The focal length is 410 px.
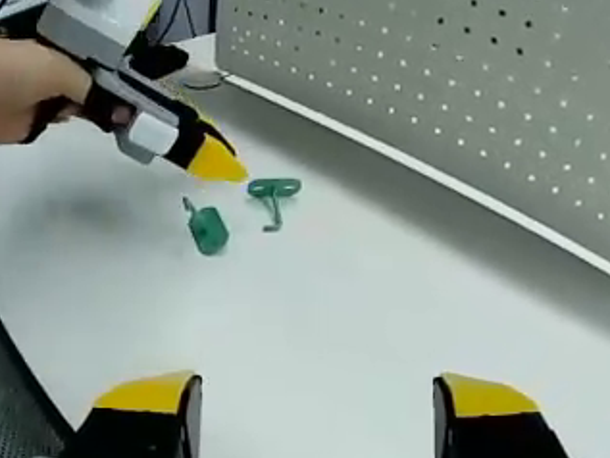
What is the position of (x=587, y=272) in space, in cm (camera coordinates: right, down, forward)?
(26.3, 4.7, 31.3)

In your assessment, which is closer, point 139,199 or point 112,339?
point 112,339

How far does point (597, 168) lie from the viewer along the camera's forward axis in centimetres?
28.2

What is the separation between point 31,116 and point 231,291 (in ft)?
0.591

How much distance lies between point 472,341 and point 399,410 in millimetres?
77

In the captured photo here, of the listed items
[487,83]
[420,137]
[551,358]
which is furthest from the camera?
[420,137]

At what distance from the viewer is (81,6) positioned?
188mm

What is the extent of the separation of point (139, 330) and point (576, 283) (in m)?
0.349

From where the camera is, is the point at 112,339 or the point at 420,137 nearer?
the point at 112,339

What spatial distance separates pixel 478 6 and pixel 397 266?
226 millimetres

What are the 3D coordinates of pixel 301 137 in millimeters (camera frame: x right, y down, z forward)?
(-4, -97, 424)

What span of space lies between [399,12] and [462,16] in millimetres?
62

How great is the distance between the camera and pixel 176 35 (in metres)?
2.120

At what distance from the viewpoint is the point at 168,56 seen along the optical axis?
52.7 cm

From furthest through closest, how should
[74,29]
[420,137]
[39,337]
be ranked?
[420,137], [39,337], [74,29]

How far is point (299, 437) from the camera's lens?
19.8 centimetres

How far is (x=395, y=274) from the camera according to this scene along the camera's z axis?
295 millimetres

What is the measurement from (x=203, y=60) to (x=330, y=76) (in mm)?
254

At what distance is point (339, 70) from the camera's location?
40.2 cm

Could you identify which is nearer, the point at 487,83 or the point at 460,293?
the point at 460,293

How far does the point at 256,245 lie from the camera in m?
0.302

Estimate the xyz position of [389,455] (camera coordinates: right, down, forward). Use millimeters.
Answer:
(45, 124, 194)

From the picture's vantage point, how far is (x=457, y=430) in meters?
0.080
